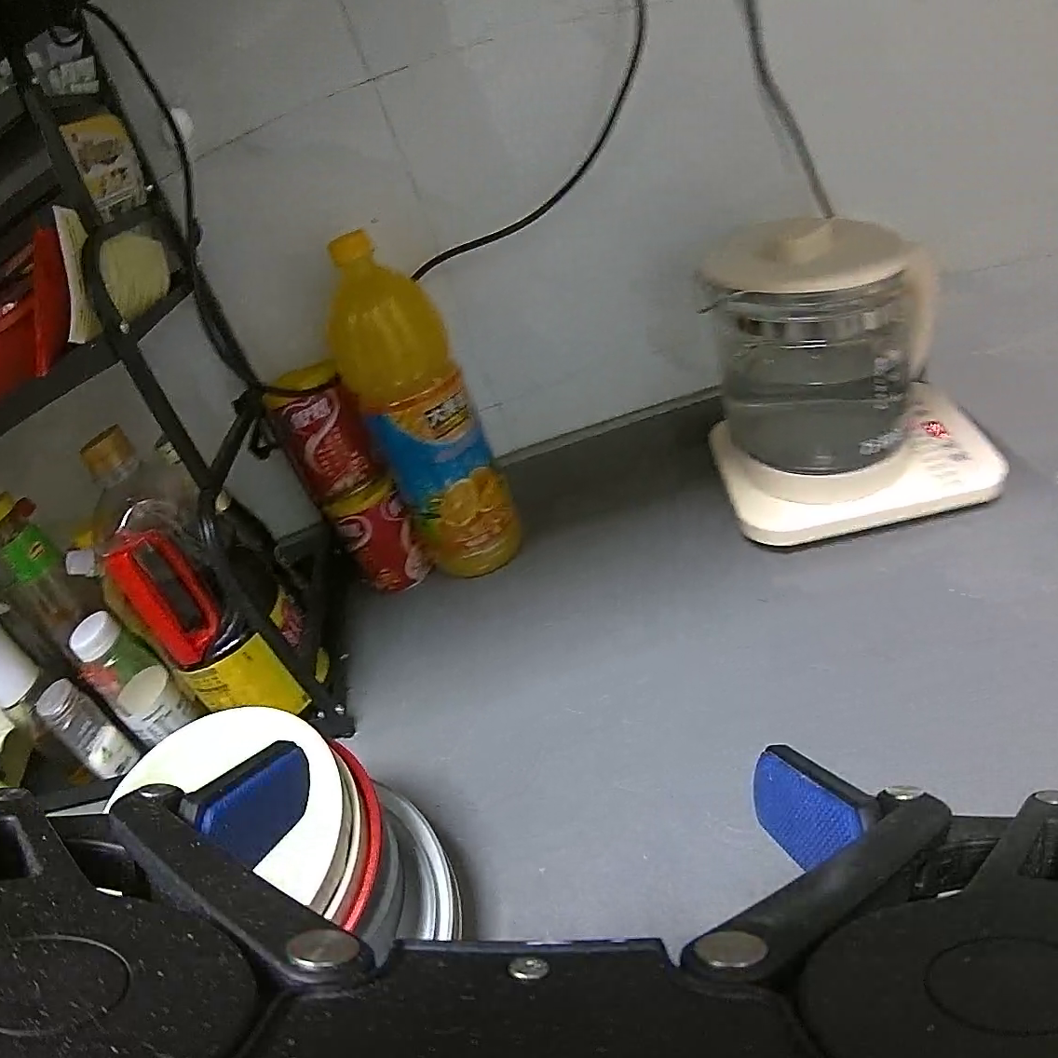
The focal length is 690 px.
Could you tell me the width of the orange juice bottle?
roughly 7.5 cm
